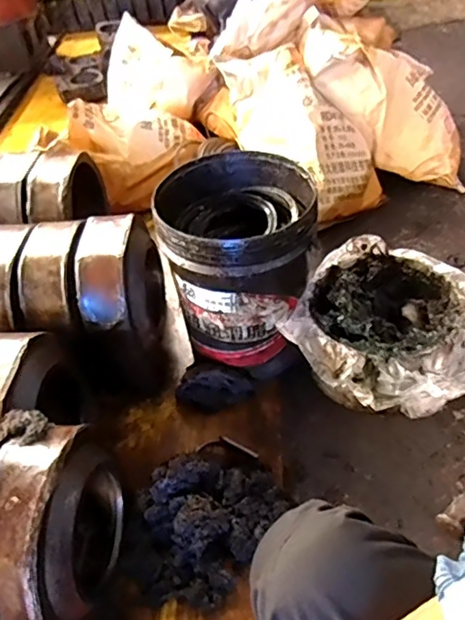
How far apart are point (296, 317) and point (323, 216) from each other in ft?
1.735

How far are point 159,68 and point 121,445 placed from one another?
1287mm

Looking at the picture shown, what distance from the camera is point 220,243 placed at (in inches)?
34.26

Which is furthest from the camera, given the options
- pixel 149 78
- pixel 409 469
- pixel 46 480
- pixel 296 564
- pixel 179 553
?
pixel 149 78

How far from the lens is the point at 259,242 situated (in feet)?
2.870

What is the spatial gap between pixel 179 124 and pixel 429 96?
720mm

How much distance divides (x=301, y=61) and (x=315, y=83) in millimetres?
64

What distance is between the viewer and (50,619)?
62.6cm

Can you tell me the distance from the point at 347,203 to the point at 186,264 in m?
0.720

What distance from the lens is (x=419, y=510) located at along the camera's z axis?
869 mm

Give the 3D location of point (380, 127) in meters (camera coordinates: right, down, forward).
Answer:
(0.409, -0.497, 1.503)

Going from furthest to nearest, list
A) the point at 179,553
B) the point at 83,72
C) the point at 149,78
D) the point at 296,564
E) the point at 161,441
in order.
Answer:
the point at 83,72 > the point at 149,78 > the point at 161,441 > the point at 179,553 > the point at 296,564

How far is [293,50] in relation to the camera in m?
1.450

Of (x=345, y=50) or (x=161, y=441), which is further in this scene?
(x=345, y=50)

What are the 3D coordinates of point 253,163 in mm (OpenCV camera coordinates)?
(43, -286, 1079)

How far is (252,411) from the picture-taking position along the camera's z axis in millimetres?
1067

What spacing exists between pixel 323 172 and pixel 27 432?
3.336 feet

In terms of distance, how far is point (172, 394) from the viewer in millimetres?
1126

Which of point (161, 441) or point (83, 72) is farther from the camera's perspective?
point (83, 72)

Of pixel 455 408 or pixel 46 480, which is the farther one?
pixel 455 408

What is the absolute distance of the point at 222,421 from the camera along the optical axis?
3.459ft

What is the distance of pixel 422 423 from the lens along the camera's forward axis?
102.6cm

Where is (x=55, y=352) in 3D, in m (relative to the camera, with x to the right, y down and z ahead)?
(-0.308, 0.076, 0.921)
